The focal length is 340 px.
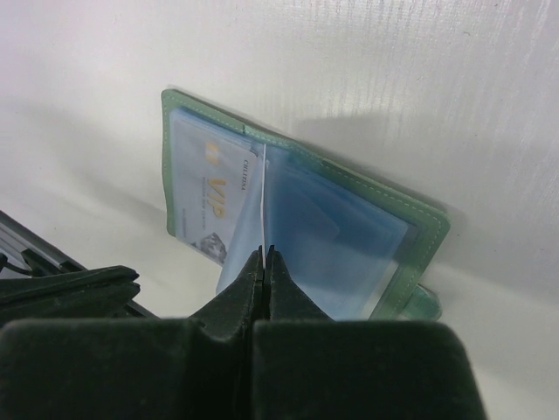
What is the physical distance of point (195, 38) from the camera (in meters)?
0.165

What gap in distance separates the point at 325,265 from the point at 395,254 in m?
0.038

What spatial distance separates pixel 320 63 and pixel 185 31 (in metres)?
0.075

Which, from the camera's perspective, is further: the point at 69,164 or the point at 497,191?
the point at 69,164

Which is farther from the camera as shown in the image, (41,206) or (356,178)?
(41,206)

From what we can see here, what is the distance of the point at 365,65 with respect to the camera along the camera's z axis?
0.128 meters

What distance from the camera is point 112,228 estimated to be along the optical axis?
0.304 meters

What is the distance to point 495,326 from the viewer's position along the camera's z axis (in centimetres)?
14.6

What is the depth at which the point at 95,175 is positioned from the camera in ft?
0.912

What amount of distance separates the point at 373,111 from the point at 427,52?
28 millimetres

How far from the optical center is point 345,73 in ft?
0.439

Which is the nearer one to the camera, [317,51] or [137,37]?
[317,51]

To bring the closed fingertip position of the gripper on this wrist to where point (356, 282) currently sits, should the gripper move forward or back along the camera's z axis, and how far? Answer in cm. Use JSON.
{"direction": "forward", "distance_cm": 2.2}

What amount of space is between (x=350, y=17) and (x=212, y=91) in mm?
79

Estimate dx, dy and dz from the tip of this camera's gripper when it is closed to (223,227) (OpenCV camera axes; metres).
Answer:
(-0.030, -0.010, 0.062)

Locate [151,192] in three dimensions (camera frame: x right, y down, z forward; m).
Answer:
(-0.093, -0.014, 0.244)

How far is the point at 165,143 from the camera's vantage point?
0.211 metres

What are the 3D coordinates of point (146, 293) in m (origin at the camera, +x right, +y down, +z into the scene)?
(-0.129, 0.078, 0.325)

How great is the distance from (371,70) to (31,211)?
431 mm

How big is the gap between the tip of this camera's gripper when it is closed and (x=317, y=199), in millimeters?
36

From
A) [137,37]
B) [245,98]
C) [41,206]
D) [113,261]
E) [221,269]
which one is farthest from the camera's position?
[41,206]

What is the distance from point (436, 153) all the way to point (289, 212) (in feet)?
0.238

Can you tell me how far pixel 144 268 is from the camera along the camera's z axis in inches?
11.96

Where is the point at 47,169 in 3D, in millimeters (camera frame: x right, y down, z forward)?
(-224, -41, 324)

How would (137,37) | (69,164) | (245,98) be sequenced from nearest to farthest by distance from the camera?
(245,98) < (137,37) < (69,164)

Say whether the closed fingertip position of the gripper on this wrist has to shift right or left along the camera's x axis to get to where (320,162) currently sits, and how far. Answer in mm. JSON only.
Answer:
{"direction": "right", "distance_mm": 23}

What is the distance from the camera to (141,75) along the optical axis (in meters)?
0.197
